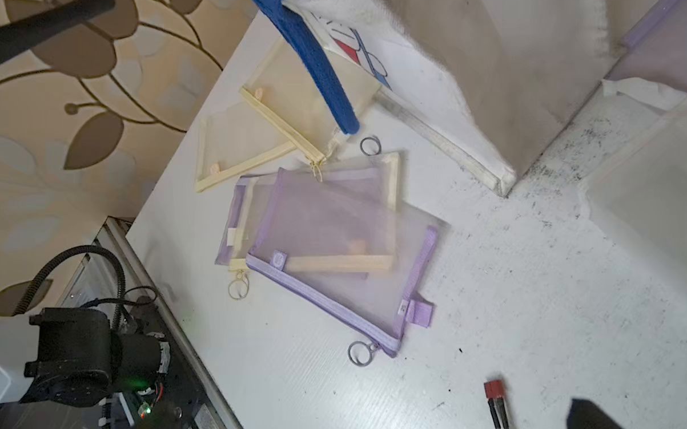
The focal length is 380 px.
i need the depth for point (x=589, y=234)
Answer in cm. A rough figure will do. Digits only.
29

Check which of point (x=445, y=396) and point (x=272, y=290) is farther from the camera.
point (x=272, y=290)

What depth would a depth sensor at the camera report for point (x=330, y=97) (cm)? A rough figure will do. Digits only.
27

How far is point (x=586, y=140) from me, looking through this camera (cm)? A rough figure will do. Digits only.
31

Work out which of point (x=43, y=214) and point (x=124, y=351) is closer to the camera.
point (x=124, y=351)

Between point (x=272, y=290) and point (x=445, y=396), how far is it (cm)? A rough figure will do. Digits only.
23

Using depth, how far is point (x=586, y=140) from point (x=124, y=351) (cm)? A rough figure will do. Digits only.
54

